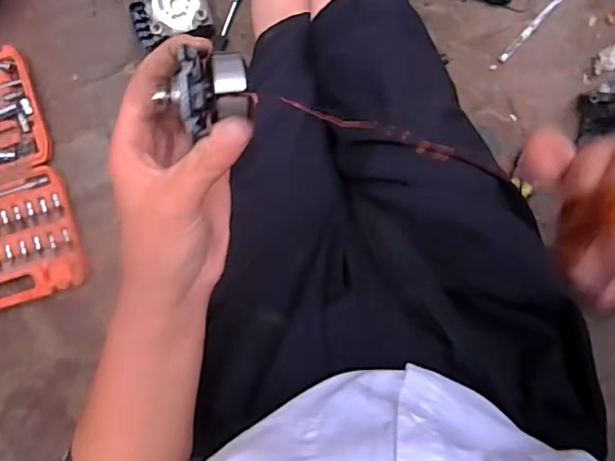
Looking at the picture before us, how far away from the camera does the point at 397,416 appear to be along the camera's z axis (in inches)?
13.40

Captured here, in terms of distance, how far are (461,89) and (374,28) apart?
0.344m

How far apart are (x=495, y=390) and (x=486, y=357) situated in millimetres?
25

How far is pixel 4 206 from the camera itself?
81.0cm

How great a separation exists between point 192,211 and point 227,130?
0.048 m

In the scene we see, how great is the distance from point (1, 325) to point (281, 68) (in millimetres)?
638

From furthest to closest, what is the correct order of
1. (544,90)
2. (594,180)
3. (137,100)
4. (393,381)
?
(544,90), (393,381), (137,100), (594,180)

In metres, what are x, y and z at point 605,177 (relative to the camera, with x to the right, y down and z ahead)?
(0.107, -0.020, 0.195)

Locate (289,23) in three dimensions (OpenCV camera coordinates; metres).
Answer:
(-0.021, -0.244, 0.600)

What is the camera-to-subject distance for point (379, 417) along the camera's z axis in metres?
0.341

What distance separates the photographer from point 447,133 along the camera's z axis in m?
0.516

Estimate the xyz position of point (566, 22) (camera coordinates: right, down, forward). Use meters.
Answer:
(0.384, -0.311, 0.772)

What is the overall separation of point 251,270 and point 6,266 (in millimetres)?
554

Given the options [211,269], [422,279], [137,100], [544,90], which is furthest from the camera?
[544,90]

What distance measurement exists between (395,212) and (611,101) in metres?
0.429

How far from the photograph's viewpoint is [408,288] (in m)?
0.470

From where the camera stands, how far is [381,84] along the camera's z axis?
513 millimetres

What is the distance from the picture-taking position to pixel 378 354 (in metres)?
0.434

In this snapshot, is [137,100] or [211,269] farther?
[211,269]

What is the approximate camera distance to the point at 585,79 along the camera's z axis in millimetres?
788

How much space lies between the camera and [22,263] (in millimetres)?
834

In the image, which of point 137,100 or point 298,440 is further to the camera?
point 298,440
